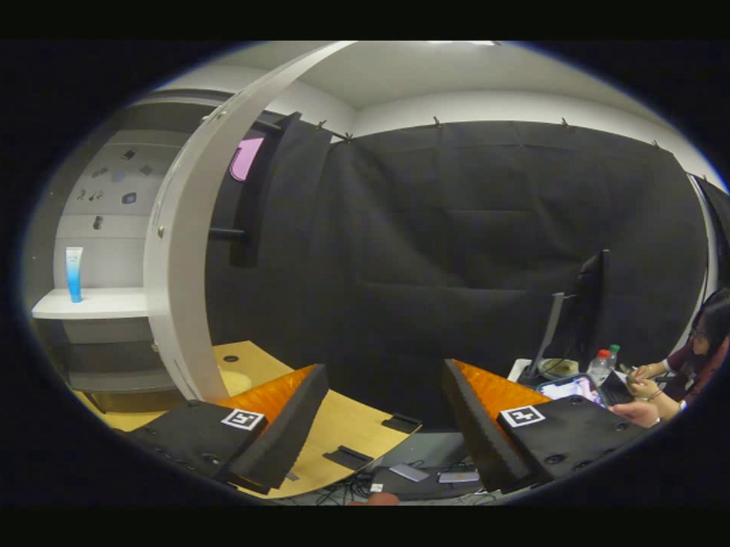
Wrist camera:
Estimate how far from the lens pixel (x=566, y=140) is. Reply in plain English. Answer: Estimated at 28.4 inches.
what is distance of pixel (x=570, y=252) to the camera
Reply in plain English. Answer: 29.7 inches, roughly.
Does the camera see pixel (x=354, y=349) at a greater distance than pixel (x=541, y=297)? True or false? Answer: True.
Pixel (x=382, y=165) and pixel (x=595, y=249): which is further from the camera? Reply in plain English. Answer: Pixel (x=382, y=165) sits farther back.
